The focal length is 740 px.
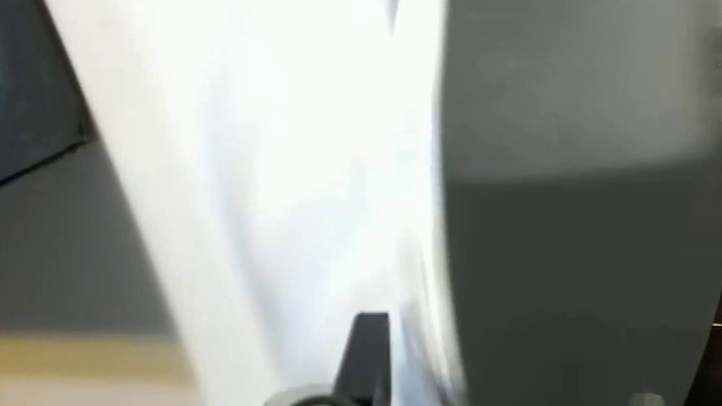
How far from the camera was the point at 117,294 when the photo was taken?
214 mm

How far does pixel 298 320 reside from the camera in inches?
7.36

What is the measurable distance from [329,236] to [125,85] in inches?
2.29

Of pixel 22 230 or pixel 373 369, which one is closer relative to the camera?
pixel 373 369

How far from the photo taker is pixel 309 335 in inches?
7.36

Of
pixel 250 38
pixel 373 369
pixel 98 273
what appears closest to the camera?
pixel 373 369

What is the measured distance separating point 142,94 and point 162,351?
3.02 inches

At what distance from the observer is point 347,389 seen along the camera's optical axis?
126 millimetres

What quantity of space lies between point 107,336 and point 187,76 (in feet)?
0.304

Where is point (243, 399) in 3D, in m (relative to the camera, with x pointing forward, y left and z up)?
(0.210, 0.032, -0.055)

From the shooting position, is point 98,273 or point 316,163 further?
point 98,273

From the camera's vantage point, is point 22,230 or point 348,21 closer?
point 348,21

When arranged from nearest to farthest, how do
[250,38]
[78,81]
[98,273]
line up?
1. [250,38]
2. [78,81]
3. [98,273]

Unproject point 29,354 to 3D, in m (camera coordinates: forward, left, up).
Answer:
(0.246, 0.103, -0.048)

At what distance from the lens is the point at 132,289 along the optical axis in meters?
0.210

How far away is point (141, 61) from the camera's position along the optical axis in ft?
0.574

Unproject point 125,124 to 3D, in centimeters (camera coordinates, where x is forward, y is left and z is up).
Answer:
(18.5, 5.5, 1.8)

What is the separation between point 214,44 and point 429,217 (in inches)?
2.43

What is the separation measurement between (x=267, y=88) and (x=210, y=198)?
0.113 feet

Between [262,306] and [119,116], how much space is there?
56 millimetres

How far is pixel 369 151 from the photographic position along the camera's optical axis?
15.7 cm

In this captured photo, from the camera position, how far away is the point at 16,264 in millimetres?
228

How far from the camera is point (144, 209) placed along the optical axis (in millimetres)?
195
